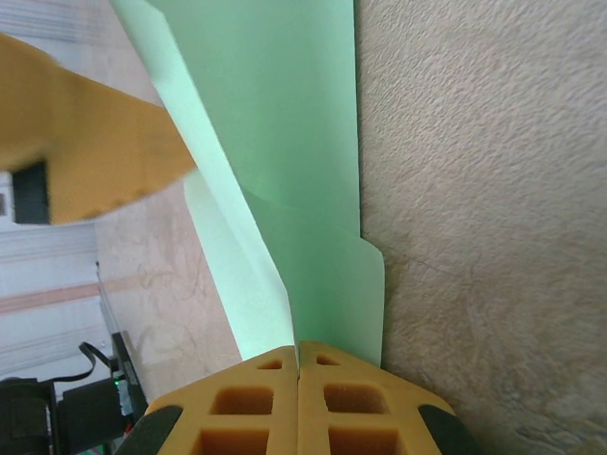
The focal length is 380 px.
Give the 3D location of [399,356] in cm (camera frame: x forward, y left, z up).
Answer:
(7.7, -1.9, -2.6)

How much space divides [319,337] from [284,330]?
0.085ft

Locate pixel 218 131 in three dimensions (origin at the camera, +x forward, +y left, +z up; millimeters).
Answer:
(96, 22, 24)

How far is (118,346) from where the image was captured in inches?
18.10

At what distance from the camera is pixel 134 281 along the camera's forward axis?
340 millimetres

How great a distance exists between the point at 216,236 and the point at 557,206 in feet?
0.387

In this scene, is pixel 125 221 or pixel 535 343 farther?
pixel 125 221

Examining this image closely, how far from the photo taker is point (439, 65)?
0.201ft

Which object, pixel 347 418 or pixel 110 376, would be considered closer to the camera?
pixel 347 418

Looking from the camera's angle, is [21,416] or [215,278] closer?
[215,278]

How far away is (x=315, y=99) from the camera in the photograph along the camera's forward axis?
0.271 feet

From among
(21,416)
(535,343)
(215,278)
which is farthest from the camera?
(21,416)

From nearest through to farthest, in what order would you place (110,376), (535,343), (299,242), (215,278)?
1. (535,343)
2. (299,242)
3. (215,278)
4. (110,376)

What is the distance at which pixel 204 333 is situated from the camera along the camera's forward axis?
18.4 cm

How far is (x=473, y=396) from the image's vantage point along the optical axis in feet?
0.209

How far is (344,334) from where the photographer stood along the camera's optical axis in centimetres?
8.6

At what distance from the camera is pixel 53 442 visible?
35.0 cm

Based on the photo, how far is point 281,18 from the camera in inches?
3.26

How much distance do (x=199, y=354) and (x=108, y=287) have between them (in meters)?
0.401

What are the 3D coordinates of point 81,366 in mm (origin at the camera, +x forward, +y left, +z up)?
(691, 409, -257)

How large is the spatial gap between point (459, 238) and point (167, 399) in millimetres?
57

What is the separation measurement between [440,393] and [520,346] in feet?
0.065
